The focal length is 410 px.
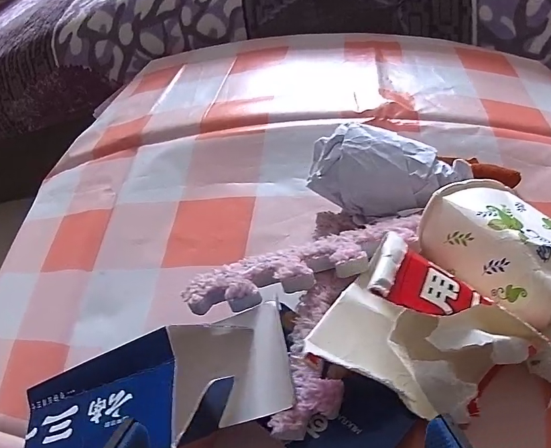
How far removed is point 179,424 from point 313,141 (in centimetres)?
21.8

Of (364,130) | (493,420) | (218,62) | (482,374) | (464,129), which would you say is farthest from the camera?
(218,62)

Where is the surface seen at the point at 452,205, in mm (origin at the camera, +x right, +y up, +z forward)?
(84, 12, 187)

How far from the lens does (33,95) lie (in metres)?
0.562

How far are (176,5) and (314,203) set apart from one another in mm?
361

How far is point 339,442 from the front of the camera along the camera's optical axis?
0.158m

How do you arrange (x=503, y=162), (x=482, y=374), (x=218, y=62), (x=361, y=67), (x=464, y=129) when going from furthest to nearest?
1. (x=218, y=62)
2. (x=361, y=67)
3. (x=464, y=129)
4. (x=503, y=162)
5. (x=482, y=374)

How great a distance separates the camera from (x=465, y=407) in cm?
14.3

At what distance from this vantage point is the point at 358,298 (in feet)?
0.557

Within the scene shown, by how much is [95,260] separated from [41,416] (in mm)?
128

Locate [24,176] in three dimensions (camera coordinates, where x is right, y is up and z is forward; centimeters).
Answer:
(-50.7, 12.2, 73.2)

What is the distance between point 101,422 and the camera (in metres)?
0.149

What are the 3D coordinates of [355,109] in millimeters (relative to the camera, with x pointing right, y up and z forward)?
(60, 90, 307)

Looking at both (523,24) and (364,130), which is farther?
(523,24)

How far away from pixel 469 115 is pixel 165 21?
1.247 feet

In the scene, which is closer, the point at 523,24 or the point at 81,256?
the point at 81,256

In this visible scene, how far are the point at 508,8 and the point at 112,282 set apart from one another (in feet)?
1.598

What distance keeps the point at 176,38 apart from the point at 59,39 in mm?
187

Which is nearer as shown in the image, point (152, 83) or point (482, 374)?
point (482, 374)

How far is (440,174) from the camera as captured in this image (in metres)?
0.212

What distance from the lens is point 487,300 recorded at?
0.455 ft

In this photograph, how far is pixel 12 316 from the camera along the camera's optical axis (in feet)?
0.864

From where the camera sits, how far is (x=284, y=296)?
0.213 meters
